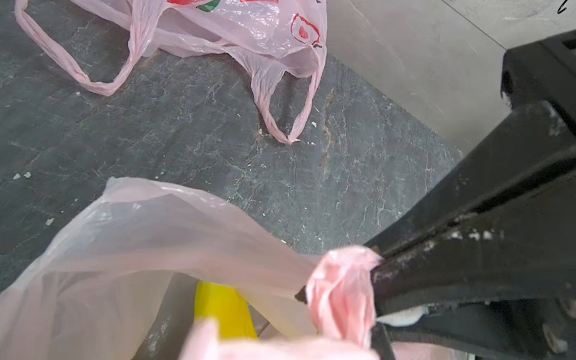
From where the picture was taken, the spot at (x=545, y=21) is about 47.2 centimetres away.
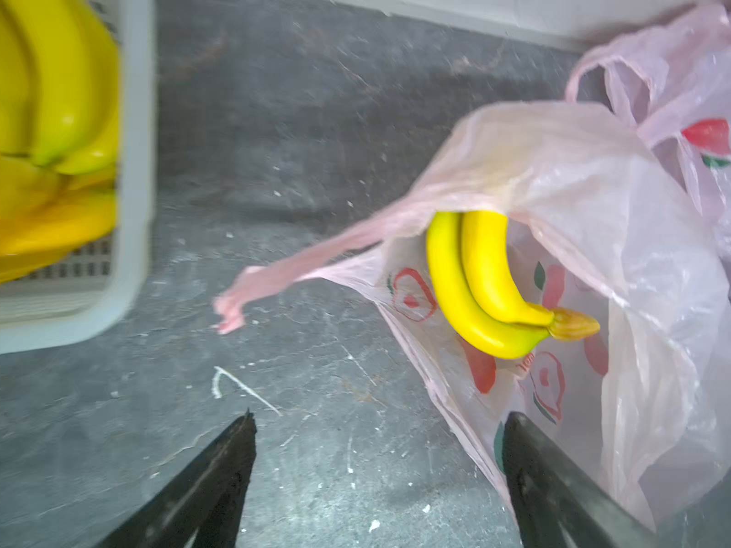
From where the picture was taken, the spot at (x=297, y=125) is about 31.4 centimetres away.
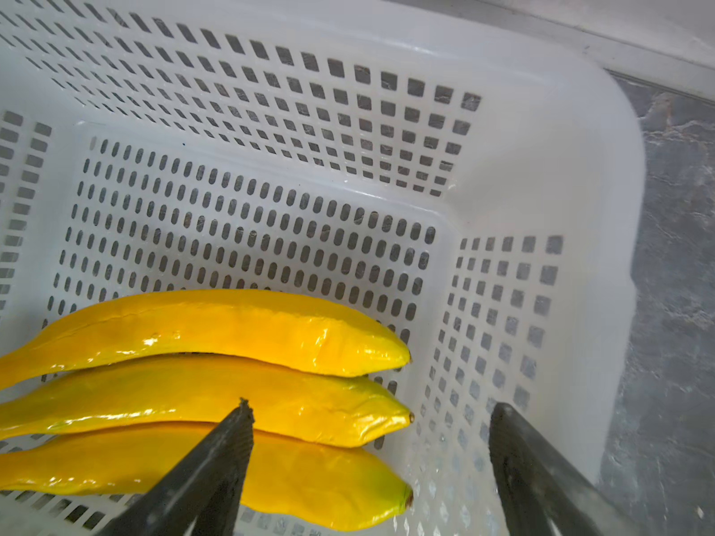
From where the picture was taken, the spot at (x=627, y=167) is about 8.8 centimetres away.
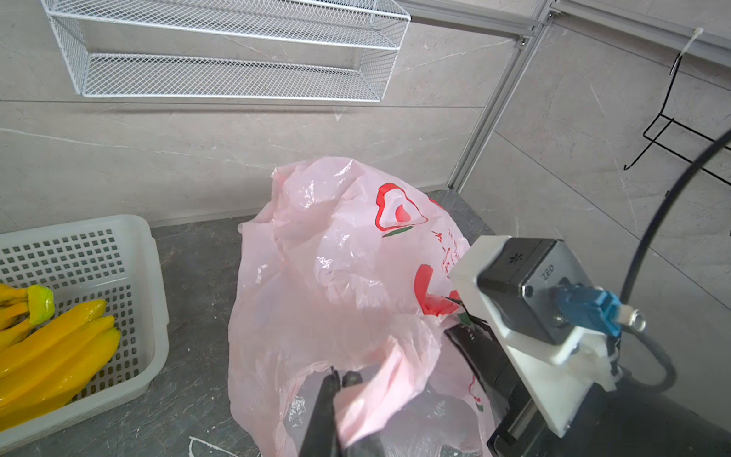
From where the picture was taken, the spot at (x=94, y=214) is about 54.7 centimetres away.
